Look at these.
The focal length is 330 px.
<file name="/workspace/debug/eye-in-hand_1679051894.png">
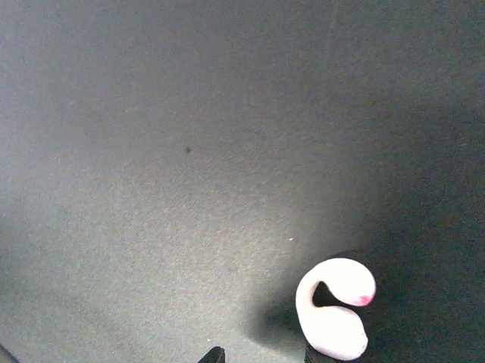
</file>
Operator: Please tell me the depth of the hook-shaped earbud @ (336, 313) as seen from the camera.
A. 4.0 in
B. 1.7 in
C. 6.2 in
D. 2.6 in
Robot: A
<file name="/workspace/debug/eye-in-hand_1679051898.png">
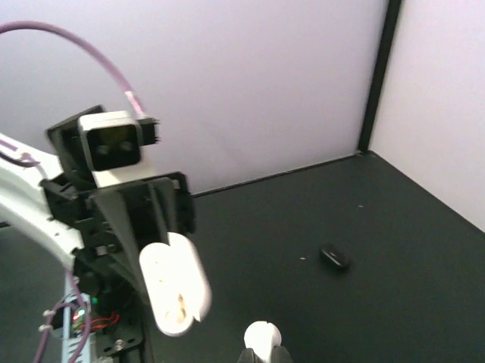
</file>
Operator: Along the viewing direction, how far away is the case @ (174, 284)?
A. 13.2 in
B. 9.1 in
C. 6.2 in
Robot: B
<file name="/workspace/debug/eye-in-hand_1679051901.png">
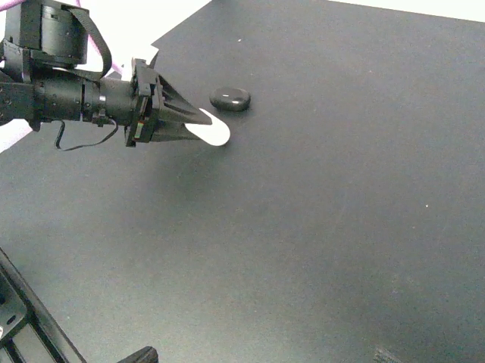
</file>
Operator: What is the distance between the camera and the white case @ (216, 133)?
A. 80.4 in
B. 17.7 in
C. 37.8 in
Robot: B
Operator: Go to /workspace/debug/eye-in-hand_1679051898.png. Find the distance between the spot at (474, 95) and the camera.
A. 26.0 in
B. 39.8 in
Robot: A
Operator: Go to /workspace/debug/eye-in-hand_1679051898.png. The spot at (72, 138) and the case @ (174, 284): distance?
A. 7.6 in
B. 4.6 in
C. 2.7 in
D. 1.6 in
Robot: A
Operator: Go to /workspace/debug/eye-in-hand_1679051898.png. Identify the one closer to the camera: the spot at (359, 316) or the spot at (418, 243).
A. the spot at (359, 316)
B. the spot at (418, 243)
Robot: A
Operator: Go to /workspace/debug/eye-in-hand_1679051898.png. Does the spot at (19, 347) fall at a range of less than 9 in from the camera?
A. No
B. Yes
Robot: A
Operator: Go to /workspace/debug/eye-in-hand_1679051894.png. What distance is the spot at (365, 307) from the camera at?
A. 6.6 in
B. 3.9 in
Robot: B
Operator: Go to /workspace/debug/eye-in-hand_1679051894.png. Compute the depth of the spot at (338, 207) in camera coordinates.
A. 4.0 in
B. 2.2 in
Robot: A
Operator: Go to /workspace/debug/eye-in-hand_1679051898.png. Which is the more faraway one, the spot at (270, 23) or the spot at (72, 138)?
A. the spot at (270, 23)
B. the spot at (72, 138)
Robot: A
